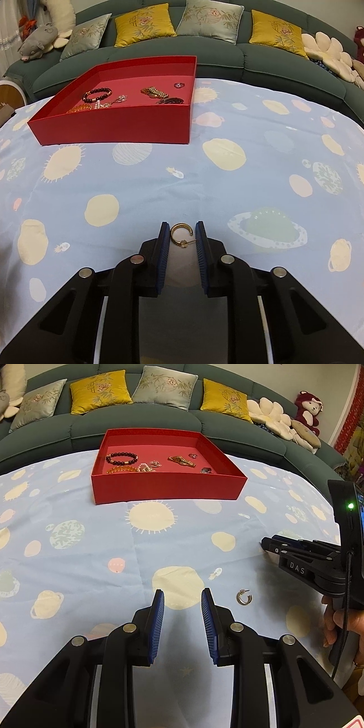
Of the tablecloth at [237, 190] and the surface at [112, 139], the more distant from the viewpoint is the surface at [112, 139].
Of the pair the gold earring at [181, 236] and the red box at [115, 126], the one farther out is the red box.
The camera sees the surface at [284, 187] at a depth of 14.8 cm.
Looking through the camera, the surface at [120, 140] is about 18.9 cm away.
